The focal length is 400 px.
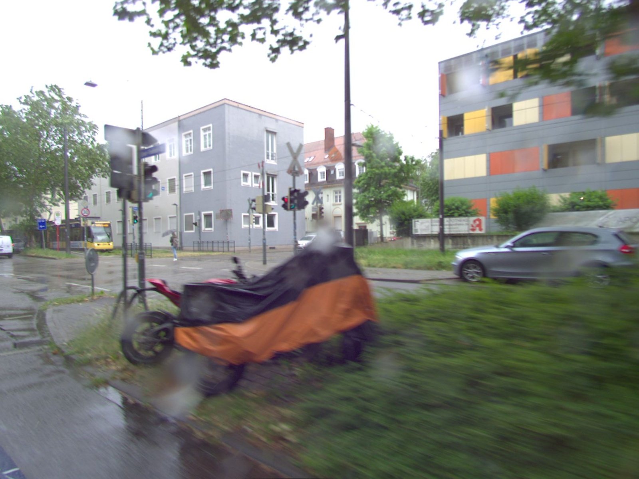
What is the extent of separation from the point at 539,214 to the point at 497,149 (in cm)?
708

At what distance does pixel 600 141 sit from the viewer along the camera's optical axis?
22.1 metres

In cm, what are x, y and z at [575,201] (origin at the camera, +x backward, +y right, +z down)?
(-1938, 1190, -173)

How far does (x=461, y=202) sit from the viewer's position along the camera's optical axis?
22.8 m

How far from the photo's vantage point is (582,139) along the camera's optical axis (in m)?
23.7

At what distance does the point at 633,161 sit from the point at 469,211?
8.20 m

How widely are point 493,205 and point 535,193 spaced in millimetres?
2031

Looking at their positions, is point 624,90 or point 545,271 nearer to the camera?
point 624,90

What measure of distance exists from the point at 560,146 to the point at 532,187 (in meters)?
3.04

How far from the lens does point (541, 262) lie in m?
9.95

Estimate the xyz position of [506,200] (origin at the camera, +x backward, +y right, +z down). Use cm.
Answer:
(-2207, 999, -202)

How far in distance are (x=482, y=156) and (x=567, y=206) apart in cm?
553

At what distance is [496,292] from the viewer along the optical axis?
10.5 metres

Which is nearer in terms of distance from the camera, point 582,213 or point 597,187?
point 582,213

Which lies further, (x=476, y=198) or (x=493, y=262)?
(x=476, y=198)

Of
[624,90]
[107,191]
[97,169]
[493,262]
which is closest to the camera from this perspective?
[624,90]

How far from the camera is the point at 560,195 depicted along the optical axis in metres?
23.4

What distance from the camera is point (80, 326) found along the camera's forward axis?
2711 centimetres

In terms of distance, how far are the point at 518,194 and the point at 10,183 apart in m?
45.2

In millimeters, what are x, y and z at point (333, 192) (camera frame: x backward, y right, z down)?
(-63929, 2118, -7327)

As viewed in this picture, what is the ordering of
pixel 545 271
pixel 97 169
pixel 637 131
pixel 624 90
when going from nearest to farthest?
pixel 624 90 → pixel 545 271 → pixel 637 131 → pixel 97 169

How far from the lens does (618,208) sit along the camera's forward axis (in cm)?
1789

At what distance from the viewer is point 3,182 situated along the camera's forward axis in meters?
39.1
